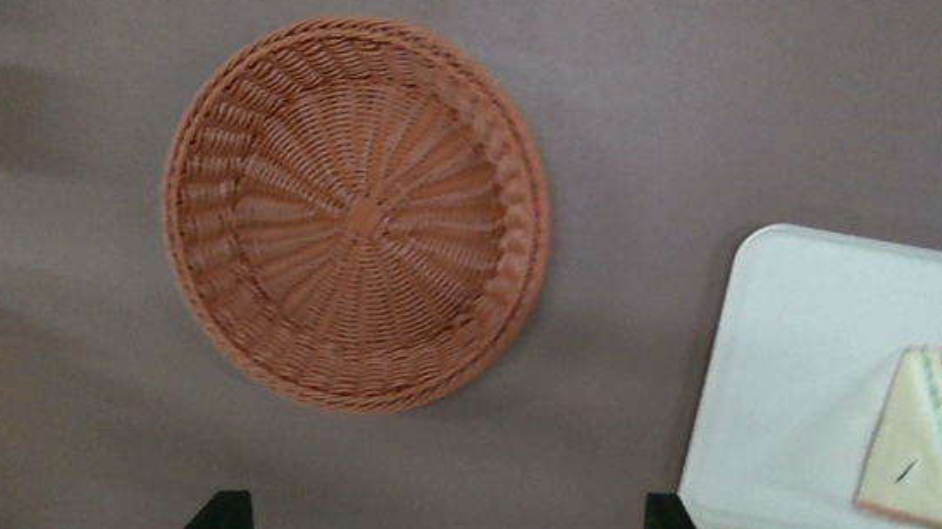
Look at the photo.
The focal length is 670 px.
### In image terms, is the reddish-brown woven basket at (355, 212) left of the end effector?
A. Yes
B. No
A. Yes

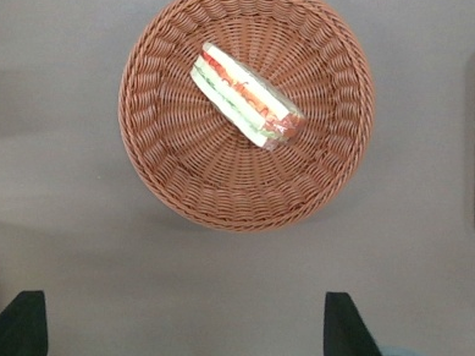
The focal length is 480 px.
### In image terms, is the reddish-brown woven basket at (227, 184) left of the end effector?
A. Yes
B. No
B. No

